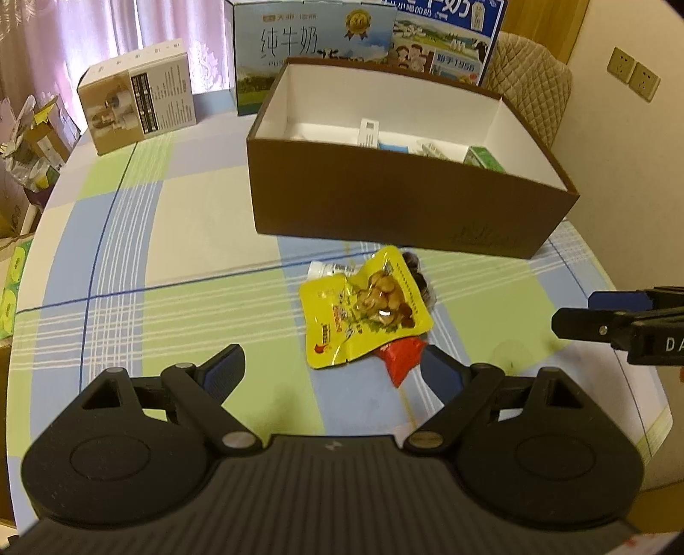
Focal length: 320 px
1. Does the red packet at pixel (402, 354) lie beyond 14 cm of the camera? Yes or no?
yes
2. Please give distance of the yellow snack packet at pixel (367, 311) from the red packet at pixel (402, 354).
4.6 cm
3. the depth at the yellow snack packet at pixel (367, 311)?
25.9 cm
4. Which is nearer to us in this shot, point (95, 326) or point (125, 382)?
point (125, 382)
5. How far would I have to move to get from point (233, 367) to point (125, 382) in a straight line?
5.4 cm
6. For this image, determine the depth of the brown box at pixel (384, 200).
28.9 cm
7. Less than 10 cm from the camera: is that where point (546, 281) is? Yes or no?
no
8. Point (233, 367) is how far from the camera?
12.4 cm
